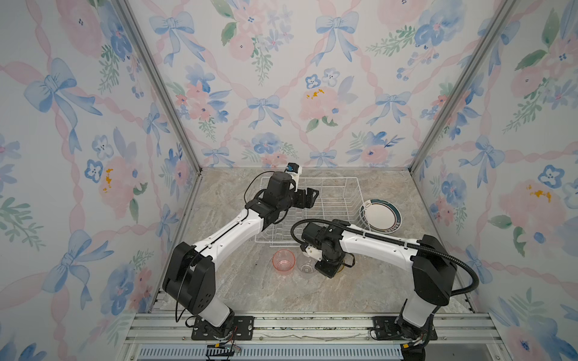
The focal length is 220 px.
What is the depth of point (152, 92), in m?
0.878
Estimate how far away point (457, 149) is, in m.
0.938
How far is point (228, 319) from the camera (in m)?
0.663
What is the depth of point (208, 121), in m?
1.046
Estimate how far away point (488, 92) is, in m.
0.798
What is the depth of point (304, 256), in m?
0.802
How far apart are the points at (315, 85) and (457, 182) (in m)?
0.711
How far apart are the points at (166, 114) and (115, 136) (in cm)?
33.7
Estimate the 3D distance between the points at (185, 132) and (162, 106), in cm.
15.6
